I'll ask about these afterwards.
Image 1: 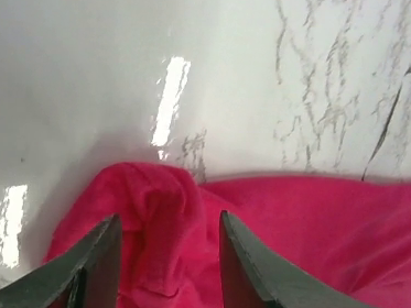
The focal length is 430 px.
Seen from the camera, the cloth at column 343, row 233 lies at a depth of 11.6 inches.
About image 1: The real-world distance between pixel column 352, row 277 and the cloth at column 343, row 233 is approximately 2.0 inches.
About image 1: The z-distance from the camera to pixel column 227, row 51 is 7.1 inches.
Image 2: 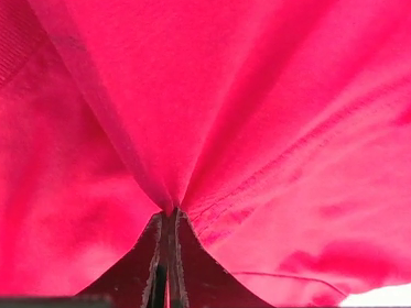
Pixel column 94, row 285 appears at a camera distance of 3.3 inches.
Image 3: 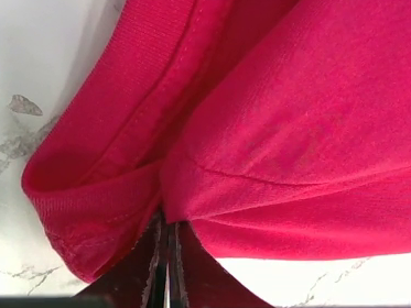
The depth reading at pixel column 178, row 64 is 4.8 inches.
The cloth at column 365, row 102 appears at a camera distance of 5.5 inches.
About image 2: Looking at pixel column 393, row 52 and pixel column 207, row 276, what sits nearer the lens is pixel column 207, row 276.
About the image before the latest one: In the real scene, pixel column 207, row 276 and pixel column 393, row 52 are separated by 5.0 inches, point to point.
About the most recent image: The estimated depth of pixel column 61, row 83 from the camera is 4.7 inches.
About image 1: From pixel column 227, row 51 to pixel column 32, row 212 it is 4.0 inches.
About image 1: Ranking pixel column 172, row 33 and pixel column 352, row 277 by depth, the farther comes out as pixel column 352, row 277.
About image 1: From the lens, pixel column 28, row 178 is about 5.8 inches away.
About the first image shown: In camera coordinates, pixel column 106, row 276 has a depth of 4.4 inches.
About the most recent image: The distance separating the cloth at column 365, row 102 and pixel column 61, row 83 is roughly 3.6 inches.
